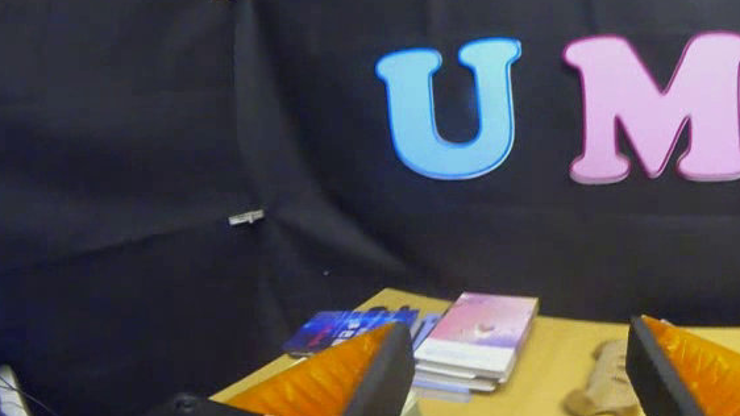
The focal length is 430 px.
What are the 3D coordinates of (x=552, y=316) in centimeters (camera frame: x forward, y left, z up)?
(91.7, -40.3, -30.3)

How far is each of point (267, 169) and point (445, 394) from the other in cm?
85.8

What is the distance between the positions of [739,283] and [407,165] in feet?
2.65

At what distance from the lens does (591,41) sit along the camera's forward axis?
26.55 inches

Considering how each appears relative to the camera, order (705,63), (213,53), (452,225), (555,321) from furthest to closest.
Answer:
(213,53)
(452,225)
(555,321)
(705,63)

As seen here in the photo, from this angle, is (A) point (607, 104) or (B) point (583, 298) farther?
(B) point (583, 298)

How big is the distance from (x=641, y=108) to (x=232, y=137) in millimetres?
1075

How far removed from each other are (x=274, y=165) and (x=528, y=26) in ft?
2.71

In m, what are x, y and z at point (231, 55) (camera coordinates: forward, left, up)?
(1.201, 0.455, 0.491)

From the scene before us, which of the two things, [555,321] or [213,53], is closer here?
[555,321]

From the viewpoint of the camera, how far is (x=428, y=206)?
1018 millimetres

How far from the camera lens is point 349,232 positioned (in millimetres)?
1233

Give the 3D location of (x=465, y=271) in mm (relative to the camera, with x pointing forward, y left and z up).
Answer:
(1024, -223, -180)

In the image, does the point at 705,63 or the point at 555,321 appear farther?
the point at 555,321

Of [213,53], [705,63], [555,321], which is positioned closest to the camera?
[705,63]

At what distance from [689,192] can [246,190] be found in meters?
1.15

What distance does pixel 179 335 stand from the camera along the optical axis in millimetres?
1063

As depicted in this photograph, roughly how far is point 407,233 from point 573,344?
50.4 cm

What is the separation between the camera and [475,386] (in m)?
0.65

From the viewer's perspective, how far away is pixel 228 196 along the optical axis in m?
1.22

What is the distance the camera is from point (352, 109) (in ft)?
3.46

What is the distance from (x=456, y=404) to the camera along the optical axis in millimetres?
670

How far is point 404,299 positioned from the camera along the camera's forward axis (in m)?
1.12
